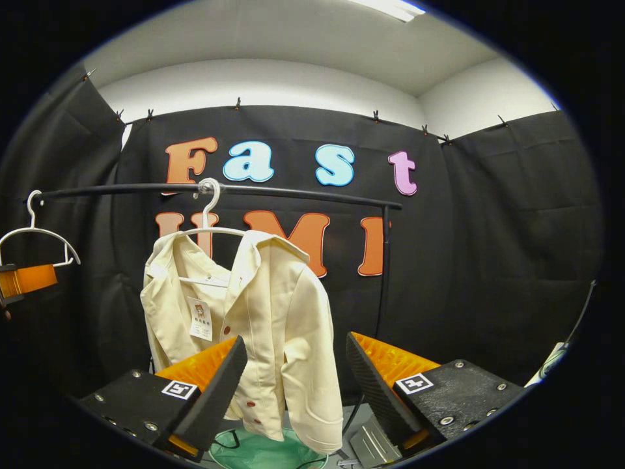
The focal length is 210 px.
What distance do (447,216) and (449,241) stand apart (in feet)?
0.60

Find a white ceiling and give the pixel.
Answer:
(276, 40)

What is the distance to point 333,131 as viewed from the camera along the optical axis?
1114 millimetres

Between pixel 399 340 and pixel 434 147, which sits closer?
pixel 399 340

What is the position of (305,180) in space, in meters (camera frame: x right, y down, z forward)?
(-0.031, -0.314, 1.028)

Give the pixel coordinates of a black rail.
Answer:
(294, 193)

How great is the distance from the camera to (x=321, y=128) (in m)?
1.10

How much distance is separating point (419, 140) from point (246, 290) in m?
1.58

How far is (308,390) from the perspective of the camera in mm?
254

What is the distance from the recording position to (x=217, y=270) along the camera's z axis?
382 mm

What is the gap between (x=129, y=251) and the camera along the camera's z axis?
0.74 m

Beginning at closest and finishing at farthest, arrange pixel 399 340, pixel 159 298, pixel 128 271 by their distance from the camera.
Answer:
pixel 159 298
pixel 128 271
pixel 399 340

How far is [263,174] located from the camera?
994 millimetres

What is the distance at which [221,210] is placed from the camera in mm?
899

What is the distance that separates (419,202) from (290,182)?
769 mm

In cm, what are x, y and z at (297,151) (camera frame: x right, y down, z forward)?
(-7.0, -51.3, 104.8)

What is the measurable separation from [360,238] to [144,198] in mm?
1143

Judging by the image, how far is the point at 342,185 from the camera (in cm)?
105.6

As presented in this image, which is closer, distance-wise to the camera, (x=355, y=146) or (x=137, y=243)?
(x=137, y=243)
